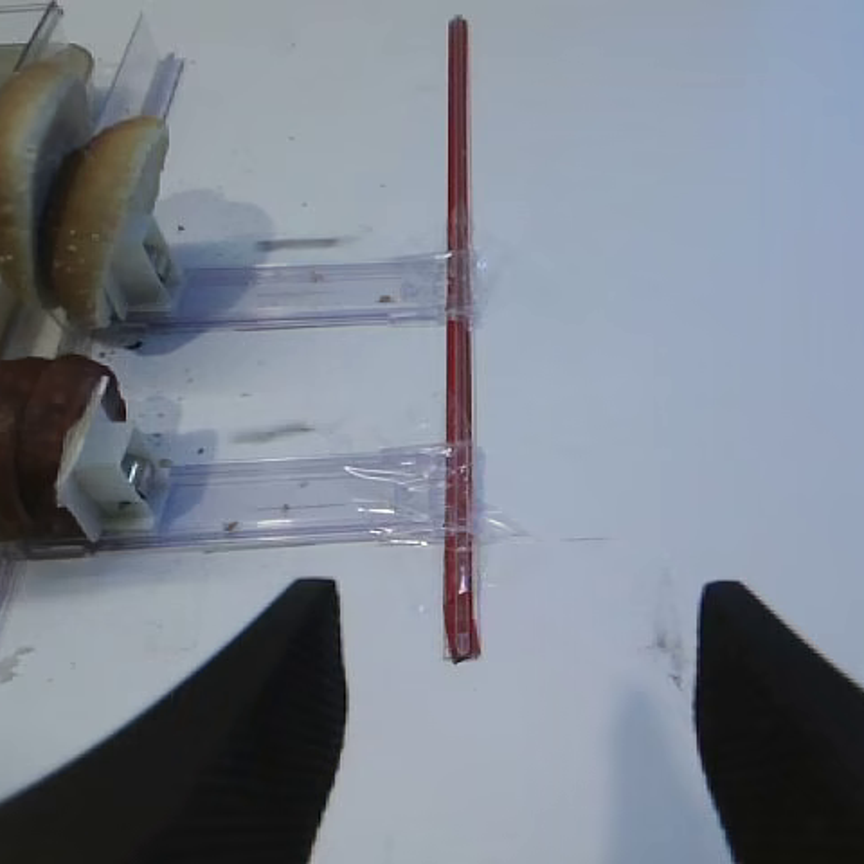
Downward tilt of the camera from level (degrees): 54
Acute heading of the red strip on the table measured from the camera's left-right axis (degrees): 89
